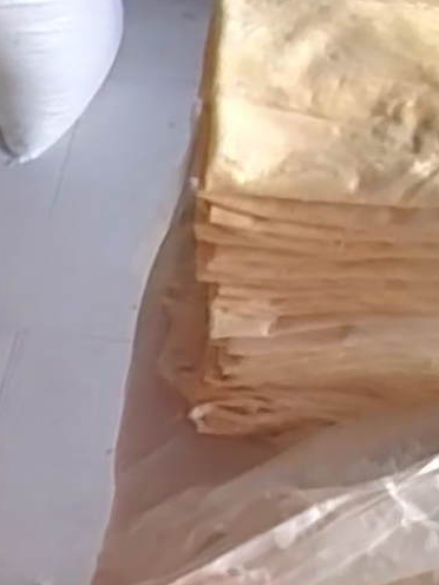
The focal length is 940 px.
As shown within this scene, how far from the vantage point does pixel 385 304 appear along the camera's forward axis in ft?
1.450

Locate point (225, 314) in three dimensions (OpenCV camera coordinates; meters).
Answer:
(0.003, 0.011, 0.466)

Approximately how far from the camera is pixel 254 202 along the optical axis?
16.25 inches

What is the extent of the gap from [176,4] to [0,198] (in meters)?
0.504

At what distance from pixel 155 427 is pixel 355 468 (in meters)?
0.141

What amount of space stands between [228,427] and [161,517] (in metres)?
0.078

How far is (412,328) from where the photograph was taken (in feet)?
1.453

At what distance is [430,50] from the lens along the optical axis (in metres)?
0.422

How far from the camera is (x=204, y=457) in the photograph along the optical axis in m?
0.516

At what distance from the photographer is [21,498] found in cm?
126.2

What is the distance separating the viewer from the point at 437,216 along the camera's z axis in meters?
0.398

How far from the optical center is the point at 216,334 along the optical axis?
475 millimetres

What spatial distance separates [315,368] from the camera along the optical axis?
0.473 meters

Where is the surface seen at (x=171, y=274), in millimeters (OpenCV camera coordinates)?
(-29, -10, 590)

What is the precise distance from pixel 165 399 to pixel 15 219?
3.735ft

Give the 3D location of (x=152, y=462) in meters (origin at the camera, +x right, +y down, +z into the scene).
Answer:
(-0.037, 0.096, 0.523)
